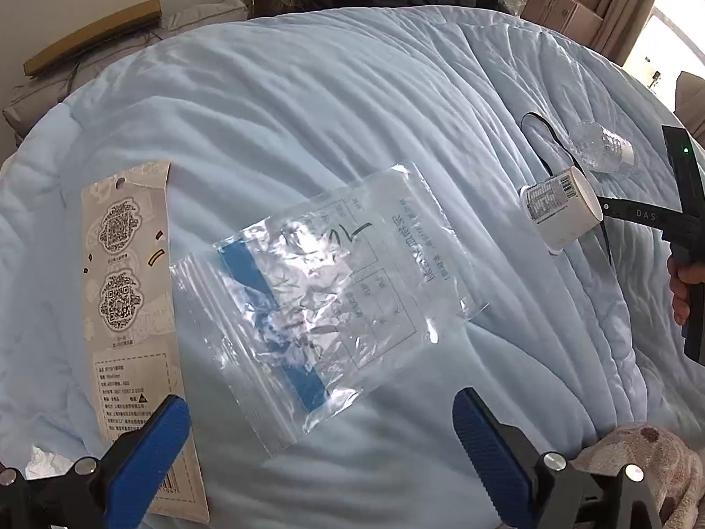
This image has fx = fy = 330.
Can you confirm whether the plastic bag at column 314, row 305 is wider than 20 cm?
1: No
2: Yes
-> 1
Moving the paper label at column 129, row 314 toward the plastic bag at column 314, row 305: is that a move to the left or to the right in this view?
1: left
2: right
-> 2
